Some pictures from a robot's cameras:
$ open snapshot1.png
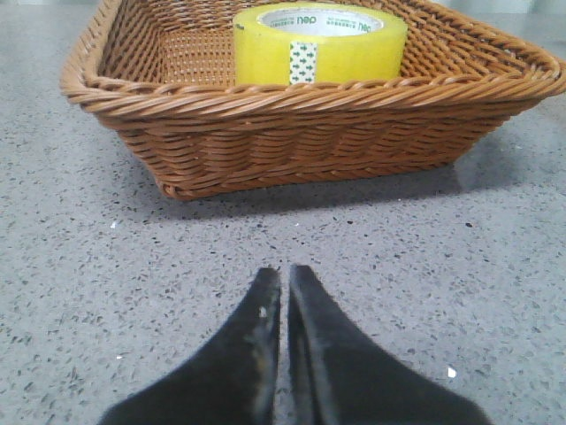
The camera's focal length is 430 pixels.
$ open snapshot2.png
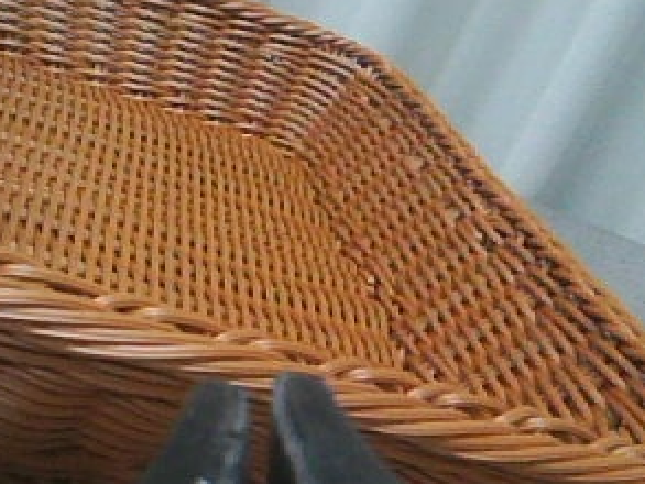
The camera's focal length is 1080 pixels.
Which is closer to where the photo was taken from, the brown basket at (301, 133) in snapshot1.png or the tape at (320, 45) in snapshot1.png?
brown basket
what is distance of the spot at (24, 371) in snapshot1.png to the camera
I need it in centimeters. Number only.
14.3
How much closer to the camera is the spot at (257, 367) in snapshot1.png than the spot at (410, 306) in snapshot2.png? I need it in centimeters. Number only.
31.7
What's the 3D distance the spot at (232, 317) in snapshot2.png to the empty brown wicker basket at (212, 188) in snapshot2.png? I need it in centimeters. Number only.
10.3
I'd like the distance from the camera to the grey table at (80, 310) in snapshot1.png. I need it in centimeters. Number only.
16.4
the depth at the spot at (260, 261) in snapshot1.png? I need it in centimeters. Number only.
18.9
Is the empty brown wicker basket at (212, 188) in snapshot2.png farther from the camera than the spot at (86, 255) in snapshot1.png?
Yes.
